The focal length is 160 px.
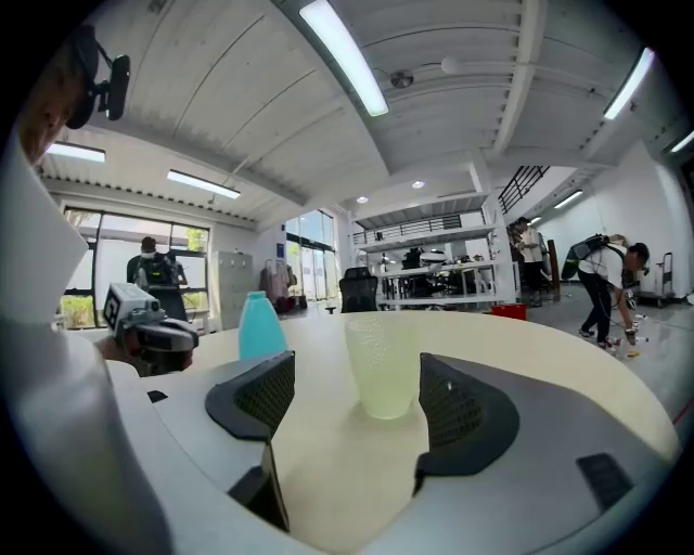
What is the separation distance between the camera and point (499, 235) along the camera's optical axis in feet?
5.125

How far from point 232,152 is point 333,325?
2807 mm

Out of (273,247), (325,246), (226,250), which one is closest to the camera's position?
(226,250)

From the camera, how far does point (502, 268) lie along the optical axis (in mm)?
1689

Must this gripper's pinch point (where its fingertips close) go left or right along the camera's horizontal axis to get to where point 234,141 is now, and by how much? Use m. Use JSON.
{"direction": "left", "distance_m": 1.587}

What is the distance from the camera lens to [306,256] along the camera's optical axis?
5.971m

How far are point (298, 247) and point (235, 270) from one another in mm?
2762

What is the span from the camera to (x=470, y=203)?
6.081 ft

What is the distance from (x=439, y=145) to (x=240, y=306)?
5.037m

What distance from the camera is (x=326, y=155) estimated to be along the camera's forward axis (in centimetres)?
219.3

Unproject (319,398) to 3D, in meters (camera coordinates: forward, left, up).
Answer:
(0.178, 0.043, -0.158)

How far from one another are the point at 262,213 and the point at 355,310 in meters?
3.670

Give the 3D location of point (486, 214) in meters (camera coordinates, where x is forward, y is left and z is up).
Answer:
(1.893, -1.916, 0.881)

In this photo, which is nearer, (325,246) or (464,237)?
(464,237)

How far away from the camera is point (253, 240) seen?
426.7cm

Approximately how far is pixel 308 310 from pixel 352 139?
4494mm

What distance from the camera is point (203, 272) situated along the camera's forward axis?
124.33 inches

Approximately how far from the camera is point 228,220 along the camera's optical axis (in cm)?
347.9

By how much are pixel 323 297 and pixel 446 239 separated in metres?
5.281

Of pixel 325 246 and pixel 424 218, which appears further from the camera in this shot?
pixel 325 246

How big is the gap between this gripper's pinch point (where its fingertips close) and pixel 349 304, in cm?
190.9

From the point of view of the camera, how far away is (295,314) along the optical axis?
13.603 ft

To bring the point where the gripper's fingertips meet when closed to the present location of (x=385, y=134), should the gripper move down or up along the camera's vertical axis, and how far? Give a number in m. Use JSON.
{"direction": "up", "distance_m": 2.010}

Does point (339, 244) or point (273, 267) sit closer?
point (273, 267)

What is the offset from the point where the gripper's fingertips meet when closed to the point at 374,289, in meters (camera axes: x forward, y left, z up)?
(1.862, -0.267, -0.128)

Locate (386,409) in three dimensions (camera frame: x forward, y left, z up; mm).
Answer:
(140, -34, -139)

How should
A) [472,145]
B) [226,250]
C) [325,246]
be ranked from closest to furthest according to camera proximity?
[472,145] → [226,250] → [325,246]
